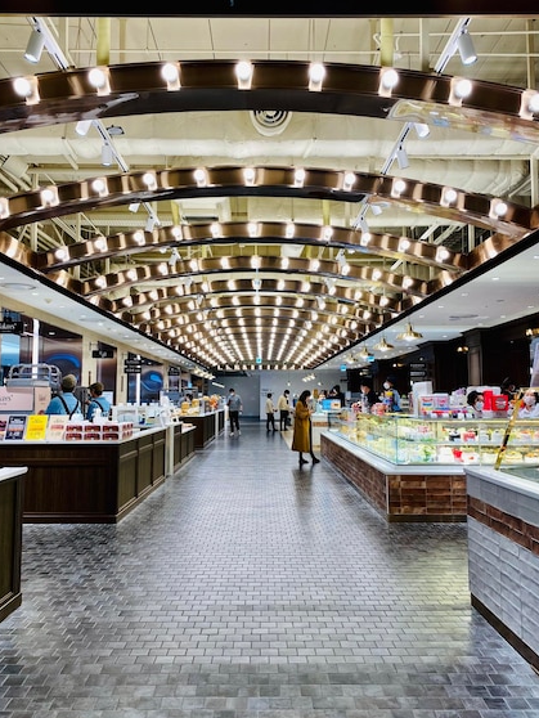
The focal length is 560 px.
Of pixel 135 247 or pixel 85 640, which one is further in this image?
pixel 135 247

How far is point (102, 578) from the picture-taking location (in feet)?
15.7

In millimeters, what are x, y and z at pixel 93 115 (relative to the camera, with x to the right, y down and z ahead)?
(-1491, -2063, 4708)

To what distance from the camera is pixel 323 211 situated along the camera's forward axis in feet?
29.3

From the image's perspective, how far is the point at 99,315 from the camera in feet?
44.0

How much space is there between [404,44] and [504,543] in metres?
5.25

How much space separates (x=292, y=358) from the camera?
3460 centimetres

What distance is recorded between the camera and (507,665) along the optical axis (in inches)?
126

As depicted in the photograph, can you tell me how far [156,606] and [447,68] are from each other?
6.31 metres

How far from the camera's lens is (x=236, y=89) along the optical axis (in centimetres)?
435

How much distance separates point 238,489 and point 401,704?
679 cm

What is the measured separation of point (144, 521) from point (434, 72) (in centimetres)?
575

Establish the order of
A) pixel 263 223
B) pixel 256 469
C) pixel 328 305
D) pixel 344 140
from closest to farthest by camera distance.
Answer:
pixel 344 140 → pixel 263 223 → pixel 256 469 → pixel 328 305

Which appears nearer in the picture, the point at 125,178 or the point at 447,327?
the point at 125,178

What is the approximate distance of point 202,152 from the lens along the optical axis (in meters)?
6.50

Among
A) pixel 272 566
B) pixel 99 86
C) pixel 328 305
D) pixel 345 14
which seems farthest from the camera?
pixel 328 305

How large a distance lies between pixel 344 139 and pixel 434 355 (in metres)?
14.2

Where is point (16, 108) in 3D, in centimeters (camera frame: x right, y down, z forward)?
(-205, -202, 449)

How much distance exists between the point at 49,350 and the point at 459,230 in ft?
35.0

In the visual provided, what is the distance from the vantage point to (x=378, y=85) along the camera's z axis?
437 centimetres

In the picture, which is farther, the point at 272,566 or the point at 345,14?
the point at 272,566

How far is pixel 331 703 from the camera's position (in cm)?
283

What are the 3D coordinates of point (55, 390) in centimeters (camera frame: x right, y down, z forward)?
(-432, 63, 1134)
